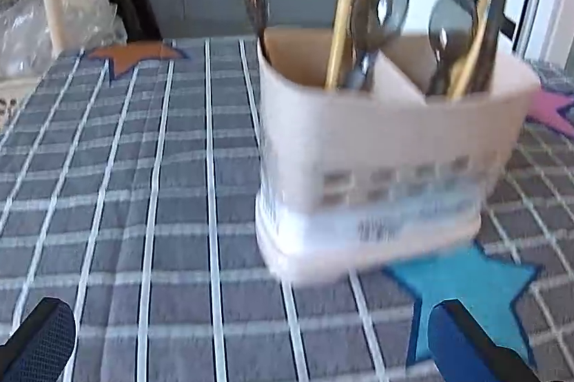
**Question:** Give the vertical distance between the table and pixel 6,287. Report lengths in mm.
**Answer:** Measured up from the table, pixel 6,287 is at 0 millimetres.

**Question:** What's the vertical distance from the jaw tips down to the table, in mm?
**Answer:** The tool tip's height over the table is 104 millimetres.

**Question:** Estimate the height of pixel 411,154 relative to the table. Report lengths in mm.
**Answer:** Measured up from the table, pixel 411,154 is at 94 millimetres.

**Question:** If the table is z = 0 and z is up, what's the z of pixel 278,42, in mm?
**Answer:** Measured up from the table, pixel 278,42 is at 128 millimetres.

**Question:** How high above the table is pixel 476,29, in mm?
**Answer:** Measured up from the table, pixel 476,29 is at 137 millimetres.

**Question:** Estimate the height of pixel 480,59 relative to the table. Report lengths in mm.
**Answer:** Pixel 480,59 is 121 millimetres above the table.

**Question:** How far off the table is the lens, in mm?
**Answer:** The camera is 216 millimetres above the table.

